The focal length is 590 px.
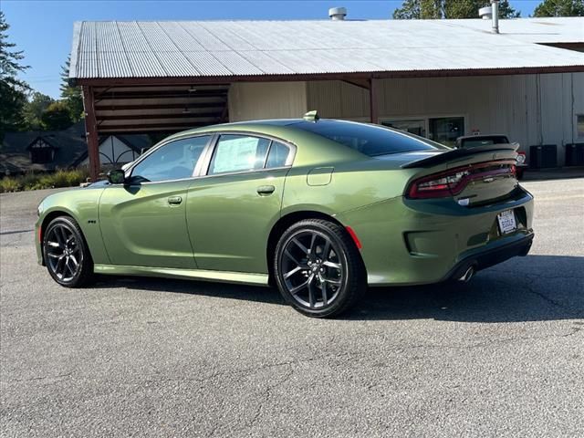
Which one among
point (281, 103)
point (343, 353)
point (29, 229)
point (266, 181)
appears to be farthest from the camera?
point (281, 103)

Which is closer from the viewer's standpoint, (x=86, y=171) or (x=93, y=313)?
(x=93, y=313)

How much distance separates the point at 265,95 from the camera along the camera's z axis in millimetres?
21281

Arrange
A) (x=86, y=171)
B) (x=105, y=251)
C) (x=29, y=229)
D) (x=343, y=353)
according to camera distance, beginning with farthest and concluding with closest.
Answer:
(x=86, y=171), (x=29, y=229), (x=105, y=251), (x=343, y=353)

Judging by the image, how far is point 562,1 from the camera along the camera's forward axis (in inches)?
2386

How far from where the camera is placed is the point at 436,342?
3.82m

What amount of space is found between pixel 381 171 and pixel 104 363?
2.27 meters

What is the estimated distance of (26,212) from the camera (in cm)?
1546

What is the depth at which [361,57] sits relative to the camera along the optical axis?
18234 mm

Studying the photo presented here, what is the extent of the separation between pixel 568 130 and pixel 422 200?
2164 cm

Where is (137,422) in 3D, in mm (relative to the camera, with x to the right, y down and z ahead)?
(-787, 1037, 2988)

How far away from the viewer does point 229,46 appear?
19.7m

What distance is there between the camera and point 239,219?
470 centimetres

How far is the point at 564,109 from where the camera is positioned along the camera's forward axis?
906 inches

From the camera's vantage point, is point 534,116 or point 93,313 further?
point 534,116

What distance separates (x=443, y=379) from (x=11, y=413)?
2375 mm

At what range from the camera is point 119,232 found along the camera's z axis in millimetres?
5465

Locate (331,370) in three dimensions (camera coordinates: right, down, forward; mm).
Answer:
(236, 899, 3498)

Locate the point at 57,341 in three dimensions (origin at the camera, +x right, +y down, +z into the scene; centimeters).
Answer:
(-173, 91, 433)

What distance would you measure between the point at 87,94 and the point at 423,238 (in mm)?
12816

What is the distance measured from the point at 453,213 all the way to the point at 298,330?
4.48 ft

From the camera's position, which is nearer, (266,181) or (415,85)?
(266,181)

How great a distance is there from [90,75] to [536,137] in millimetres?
16530
